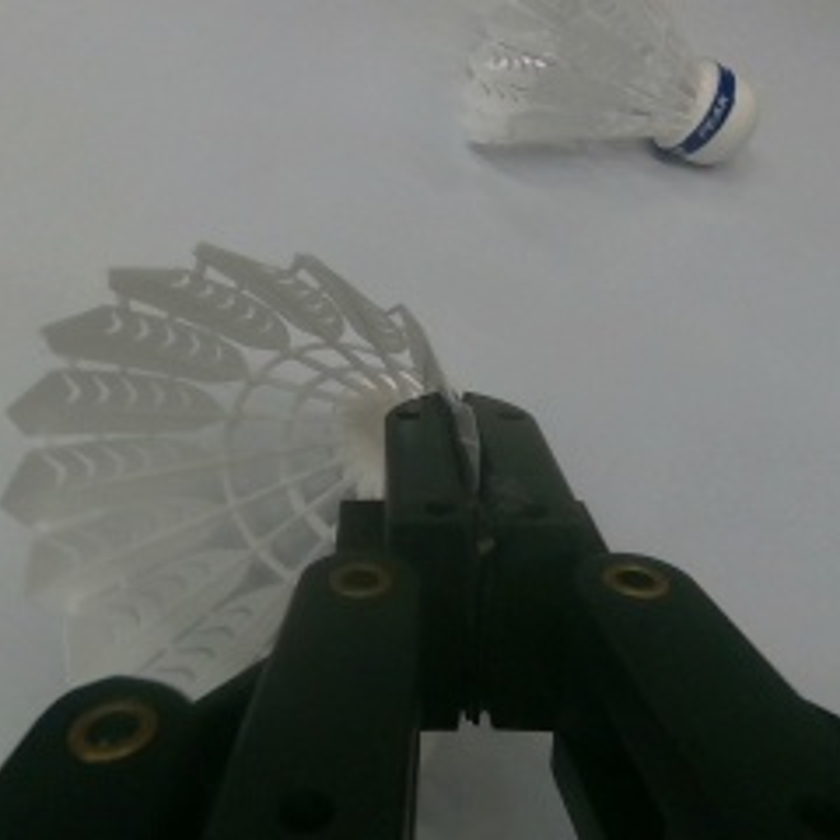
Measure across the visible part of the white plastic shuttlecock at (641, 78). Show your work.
Actual span ≈ 8.0 cm
Opposite edges: (472, 65), (751, 88)
Span in pixels = √((751 - 472)² + (88 - 65)²) = 280 px
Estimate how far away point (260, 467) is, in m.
0.161
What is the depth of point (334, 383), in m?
0.168
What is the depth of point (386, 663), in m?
0.064
